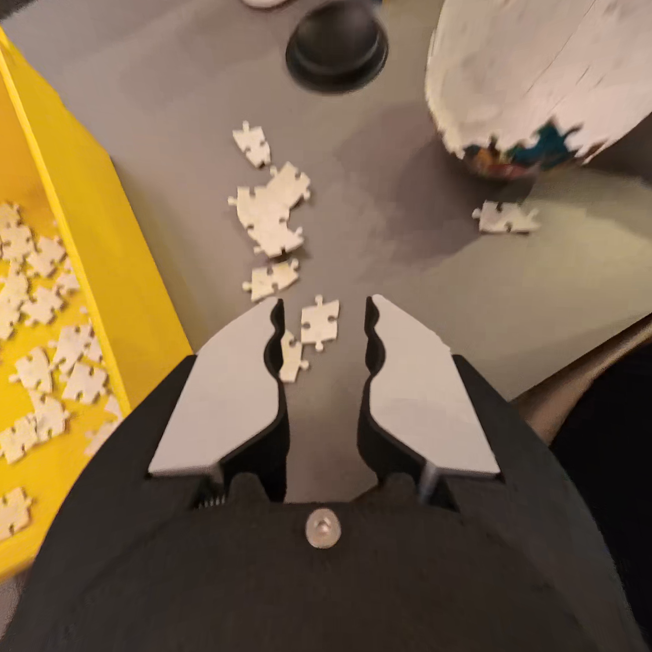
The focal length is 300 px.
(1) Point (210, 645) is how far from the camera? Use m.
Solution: approx. 0.038 metres
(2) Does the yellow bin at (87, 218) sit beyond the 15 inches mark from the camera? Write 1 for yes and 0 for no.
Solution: 0
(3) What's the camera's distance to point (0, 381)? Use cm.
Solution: approx. 23.2 centimetres
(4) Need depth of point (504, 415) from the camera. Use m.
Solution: approx. 0.073 metres
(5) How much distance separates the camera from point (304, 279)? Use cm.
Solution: approx. 22.8 centimetres
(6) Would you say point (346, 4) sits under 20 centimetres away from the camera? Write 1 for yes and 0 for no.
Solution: 0
